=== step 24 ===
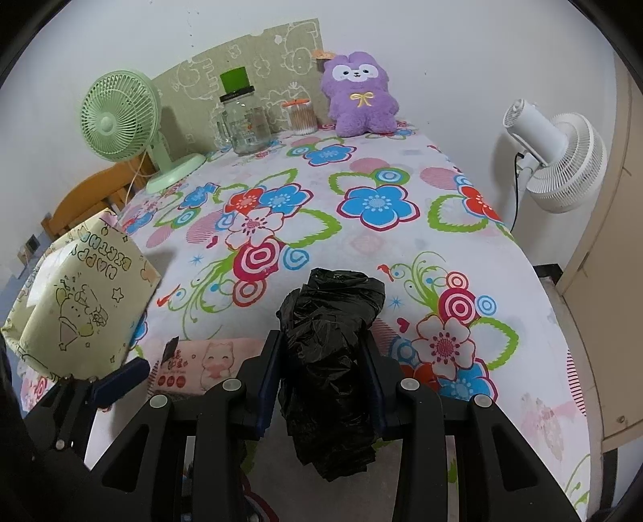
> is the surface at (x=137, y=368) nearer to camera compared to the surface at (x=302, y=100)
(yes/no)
Yes.
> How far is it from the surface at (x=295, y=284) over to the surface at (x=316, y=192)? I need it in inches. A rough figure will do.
5
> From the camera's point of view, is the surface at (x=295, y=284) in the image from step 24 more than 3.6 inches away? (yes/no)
Yes.
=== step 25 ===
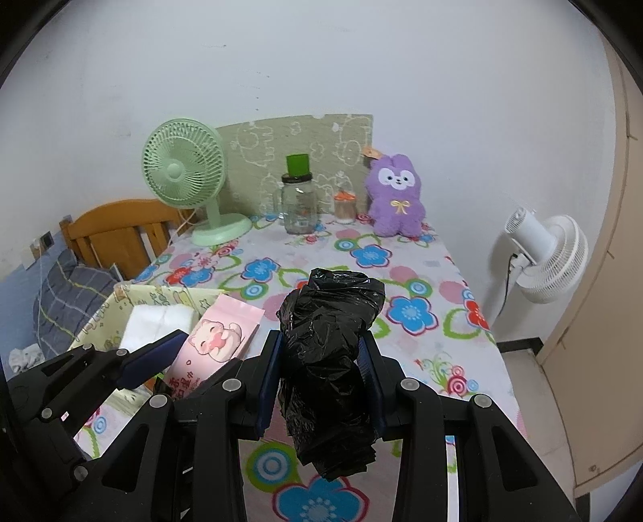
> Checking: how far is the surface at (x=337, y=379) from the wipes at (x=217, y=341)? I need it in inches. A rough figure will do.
3
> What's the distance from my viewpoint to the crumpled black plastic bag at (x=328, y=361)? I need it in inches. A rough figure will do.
3
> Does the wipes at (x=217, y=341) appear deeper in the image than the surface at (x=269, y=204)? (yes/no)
No.
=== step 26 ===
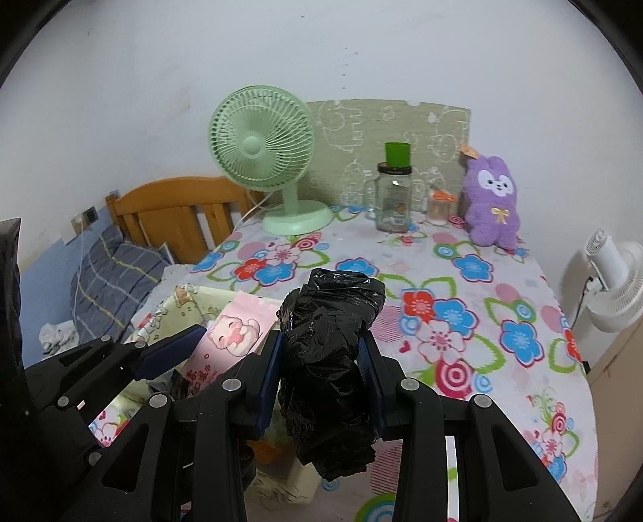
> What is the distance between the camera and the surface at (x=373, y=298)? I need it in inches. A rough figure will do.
5
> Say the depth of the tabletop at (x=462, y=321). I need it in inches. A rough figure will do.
12
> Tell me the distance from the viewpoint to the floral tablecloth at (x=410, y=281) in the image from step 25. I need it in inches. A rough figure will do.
16
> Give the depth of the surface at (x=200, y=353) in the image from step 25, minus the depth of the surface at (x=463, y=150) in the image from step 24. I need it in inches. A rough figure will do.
-16
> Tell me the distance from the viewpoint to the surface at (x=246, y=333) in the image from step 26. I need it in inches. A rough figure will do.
6
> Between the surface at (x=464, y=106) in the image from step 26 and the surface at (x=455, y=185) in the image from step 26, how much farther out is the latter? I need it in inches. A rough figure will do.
5
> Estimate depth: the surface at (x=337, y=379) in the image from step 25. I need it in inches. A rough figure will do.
3
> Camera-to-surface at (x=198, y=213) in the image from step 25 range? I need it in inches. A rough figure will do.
29
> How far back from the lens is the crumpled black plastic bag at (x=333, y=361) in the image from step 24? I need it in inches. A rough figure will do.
4
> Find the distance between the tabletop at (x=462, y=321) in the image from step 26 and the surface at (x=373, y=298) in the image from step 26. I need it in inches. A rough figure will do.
10
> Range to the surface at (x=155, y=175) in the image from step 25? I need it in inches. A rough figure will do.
17
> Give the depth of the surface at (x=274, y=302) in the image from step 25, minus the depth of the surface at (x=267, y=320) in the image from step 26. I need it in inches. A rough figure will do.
10
